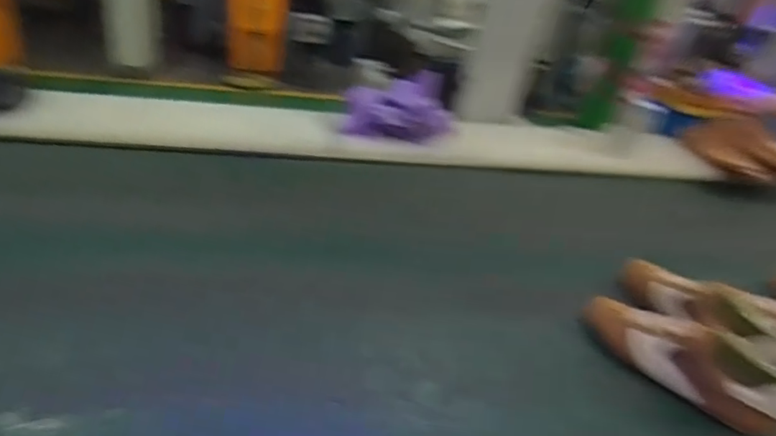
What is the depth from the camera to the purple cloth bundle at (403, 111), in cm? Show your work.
Edges: (342, 131), (444, 108)
Real span parallel to the image plane ≈ 27.4 cm
Span in the image = √((444 − 342)² + (131 − 108)²) = 105 px
Focal length ≈ 520 px
Distance = focal length × real span / span in the image = 520 × 27.4 / 105 = 135.7 cm
